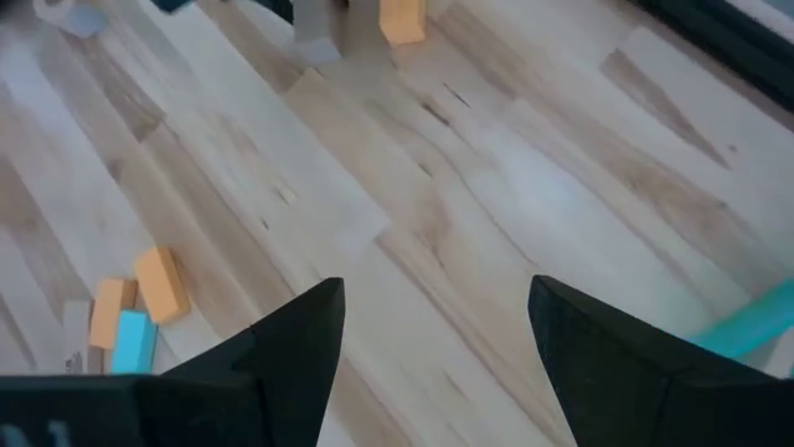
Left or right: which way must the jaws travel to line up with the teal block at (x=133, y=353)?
Left
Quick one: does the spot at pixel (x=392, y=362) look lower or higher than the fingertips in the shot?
Lower
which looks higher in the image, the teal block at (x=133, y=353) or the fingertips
The fingertips
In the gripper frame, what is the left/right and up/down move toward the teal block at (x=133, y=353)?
0.240 meters left, then 0.166 meters down
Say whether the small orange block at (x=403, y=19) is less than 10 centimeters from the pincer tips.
No
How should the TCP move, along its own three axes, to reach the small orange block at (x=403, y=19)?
0.009 meters left, then 0.095 meters up, then 0.231 meters forward
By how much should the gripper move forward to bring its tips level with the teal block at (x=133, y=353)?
0.185 meters
